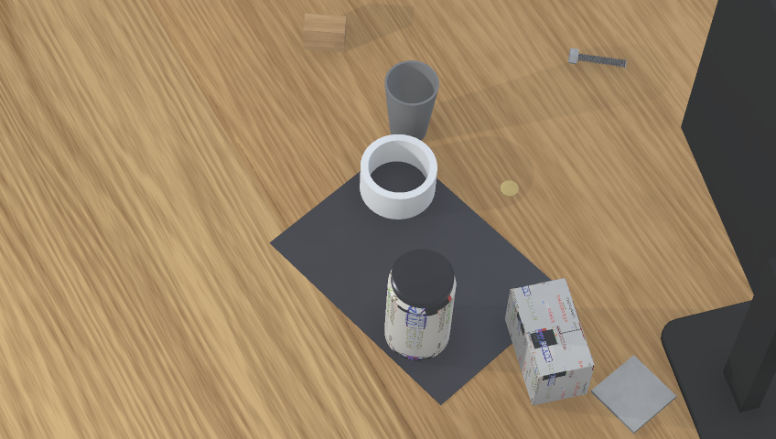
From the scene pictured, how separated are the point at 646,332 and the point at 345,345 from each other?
2.788 ft

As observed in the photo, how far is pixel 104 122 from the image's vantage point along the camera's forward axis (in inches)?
130.70

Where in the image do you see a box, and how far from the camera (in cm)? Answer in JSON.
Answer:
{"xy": [549, 341], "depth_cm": 226.2}

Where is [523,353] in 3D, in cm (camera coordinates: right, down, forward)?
(15.9, 15.7, 229.2)

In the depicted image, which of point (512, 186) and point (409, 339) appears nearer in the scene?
point (409, 339)

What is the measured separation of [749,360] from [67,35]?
5.255 feet

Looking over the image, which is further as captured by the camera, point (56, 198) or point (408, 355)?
point (56, 198)

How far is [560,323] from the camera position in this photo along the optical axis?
2.275 meters

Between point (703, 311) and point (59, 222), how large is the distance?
49.17 inches

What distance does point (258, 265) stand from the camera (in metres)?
3.187

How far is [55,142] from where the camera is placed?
10.813 feet

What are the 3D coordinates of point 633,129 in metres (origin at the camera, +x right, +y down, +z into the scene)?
(0.314, -0.115, 2.510)

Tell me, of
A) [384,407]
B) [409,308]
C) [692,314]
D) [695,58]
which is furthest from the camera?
[384,407]

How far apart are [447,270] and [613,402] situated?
0.264 metres

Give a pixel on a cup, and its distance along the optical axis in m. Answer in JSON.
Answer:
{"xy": [410, 97], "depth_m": 2.479}

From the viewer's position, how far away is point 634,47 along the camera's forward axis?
101.46 inches

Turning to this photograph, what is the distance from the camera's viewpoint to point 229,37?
2562mm

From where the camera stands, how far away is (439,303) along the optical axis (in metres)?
2.218

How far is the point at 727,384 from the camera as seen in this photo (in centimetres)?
231.7
